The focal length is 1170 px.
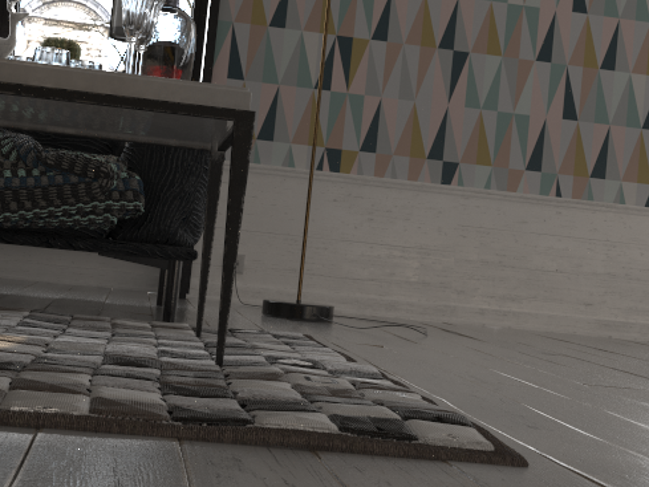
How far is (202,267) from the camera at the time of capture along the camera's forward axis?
2727mm

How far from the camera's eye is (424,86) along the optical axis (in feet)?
16.8

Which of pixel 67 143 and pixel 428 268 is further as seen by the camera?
pixel 428 268

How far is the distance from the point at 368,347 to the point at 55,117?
115cm

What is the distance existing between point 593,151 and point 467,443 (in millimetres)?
3998

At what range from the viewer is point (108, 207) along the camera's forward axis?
3.19 metres

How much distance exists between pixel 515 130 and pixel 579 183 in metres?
0.37

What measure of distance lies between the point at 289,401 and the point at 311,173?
2686 millimetres

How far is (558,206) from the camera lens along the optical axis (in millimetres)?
5207

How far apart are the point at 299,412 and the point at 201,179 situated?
75.5 inches

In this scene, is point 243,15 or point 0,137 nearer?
point 0,137

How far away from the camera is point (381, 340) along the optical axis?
3537mm

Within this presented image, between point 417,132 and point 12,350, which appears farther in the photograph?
point 417,132

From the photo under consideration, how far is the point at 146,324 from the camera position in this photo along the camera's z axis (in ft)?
9.56

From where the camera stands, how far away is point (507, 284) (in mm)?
5185

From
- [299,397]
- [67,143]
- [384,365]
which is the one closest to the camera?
[299,397]

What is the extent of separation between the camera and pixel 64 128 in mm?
2632

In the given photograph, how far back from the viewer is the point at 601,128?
5.26 meters

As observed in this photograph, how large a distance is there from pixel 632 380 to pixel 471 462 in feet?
5.40

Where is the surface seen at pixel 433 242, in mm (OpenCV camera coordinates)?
(475, -7, 5130)

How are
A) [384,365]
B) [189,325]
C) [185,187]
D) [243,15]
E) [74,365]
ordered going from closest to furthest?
[74,365], [384,365], [189,325], [185,187], [243,15]

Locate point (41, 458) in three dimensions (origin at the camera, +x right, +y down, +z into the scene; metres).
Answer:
(-0.28, 0.21, 1.16)

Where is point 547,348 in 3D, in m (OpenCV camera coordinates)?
(0.74, 0.35, 3.92)
